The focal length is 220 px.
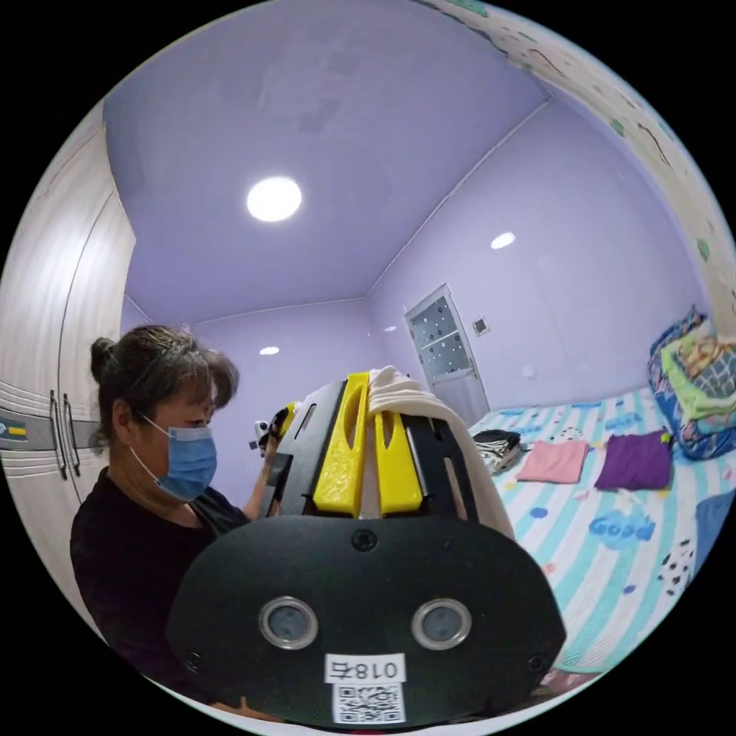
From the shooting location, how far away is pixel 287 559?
1.53 inches

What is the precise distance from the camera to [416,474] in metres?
0.068

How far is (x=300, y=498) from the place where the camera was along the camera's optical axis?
0.193ft

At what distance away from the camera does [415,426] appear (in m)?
0.085

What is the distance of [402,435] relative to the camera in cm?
8.1

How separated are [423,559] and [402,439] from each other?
0.044 metres

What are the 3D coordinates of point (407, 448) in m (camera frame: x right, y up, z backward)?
(0.014, -0.027, -0.076)

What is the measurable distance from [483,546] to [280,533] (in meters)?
0.053

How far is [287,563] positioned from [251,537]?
0.012 meters

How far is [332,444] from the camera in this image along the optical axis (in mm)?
77

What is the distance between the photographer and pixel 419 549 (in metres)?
0.042

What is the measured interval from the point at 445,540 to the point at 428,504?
0.60 inches

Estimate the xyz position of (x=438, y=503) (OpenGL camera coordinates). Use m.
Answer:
(0.021, -0.039, -0.058)

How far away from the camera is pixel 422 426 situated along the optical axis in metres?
0.085

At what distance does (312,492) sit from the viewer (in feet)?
0.200

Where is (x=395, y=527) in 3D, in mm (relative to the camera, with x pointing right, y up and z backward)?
(7, -39, -48)
